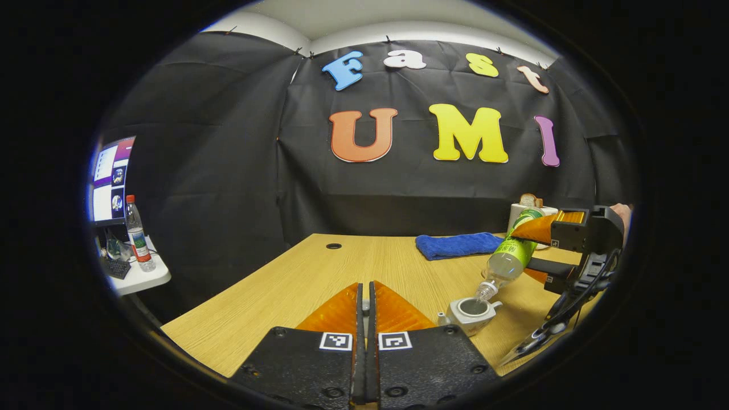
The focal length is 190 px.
Prompt: Can you tell how far the folded blue towel at pixel (458, 245) is from the camera in metres? Reply in plain English.
Response: About 0.515 meters.

Prompt: how far away is the white container at pixel (516, 213) from the camera in this shot
In metres, please. Reply in plain English.
Response: The white container at pixel (516, 213) sits about 0.514 meters away.

Prompt: The bottle at pixel (510, 256) is how far from the camera in metres? Reply in plain English.
Response: 0.168 meters, roughly.

Prompt: Find the distance between the surface at (504, 276) and the camera. In metres, please. Reply in plain English.
Response: It's roughly 0.158 meters from the lens.

